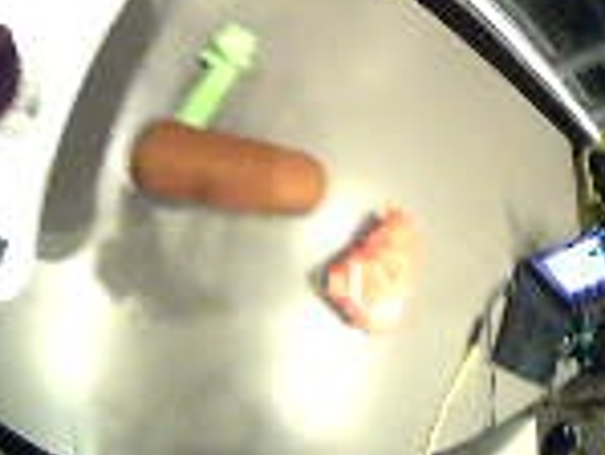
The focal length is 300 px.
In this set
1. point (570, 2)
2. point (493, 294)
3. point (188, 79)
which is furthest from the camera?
point (570, 2)

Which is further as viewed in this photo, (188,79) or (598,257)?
(598,257)

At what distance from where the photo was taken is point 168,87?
348 mm

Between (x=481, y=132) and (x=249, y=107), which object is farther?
(x=481, y=132)

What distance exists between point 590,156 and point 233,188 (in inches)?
99.18

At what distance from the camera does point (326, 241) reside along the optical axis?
17.22 inches

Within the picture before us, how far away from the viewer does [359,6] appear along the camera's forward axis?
18.09 inches

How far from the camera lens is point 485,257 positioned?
59.1 cm

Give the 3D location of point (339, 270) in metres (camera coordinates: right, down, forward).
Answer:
(0.044, 0.055, 0.405)

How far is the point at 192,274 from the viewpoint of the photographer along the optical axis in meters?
0.366

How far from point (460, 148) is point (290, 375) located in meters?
0.525

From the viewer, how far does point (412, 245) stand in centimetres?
42.6

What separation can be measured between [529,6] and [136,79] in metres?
2.867

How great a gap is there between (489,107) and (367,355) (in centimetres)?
64.7

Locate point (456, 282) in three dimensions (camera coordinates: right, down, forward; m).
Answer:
(0.280, 0.119, 0.547)

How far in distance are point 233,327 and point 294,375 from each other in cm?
10.2

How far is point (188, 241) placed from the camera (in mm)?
365

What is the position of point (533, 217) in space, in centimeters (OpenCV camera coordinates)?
(62.9, 1.4, 70.3)

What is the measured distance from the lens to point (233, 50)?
344 mm

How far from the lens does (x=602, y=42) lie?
1.305 m

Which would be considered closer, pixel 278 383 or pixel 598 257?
pixel 278 383

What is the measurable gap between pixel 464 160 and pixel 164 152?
1.847 ft

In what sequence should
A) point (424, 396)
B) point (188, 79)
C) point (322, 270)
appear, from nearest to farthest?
point (188, 79) → point (322, 270) → point (424, 396)
